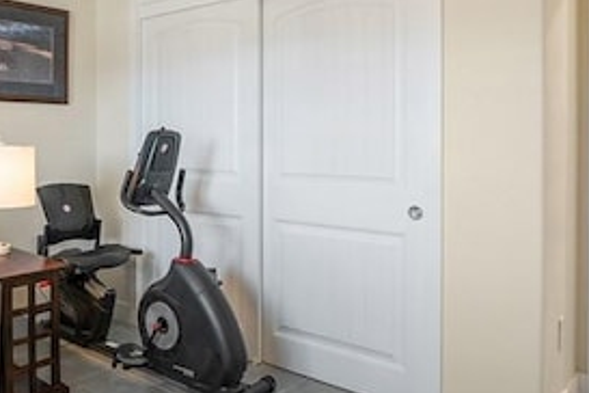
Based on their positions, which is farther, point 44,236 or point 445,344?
point 44,236

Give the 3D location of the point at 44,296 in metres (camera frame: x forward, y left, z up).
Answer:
(2.88, 1.26, -0.50)

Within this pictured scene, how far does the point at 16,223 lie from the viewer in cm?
332

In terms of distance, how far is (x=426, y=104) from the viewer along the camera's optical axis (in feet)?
8.56

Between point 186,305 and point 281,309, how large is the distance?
0.65 m

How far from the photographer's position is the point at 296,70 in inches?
118

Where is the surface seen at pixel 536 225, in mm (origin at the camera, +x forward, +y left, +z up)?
(2405, -849, -89)

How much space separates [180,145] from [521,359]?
1816mm

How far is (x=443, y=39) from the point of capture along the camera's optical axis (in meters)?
2.53

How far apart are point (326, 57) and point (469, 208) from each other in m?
0.94

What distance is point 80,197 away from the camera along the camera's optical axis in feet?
11.0

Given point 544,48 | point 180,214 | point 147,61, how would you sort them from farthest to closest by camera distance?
point 147,61 → point 180,214 → point 544,48

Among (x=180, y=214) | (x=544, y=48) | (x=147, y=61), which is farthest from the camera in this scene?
(x=147, y=61)

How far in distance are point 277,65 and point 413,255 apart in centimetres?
113

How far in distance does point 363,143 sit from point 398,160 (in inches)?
7.0

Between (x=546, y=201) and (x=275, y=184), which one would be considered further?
(x=275, y=184)

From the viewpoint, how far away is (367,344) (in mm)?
2915

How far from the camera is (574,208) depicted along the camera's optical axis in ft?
9.58

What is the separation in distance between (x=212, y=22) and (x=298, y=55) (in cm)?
60

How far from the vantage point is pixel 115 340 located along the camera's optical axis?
3442mm

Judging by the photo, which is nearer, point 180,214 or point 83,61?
point 180,214

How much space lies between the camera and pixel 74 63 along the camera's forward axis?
3.61 meters

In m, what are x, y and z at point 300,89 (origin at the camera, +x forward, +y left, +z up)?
(2.98, -0.01, 0.54)
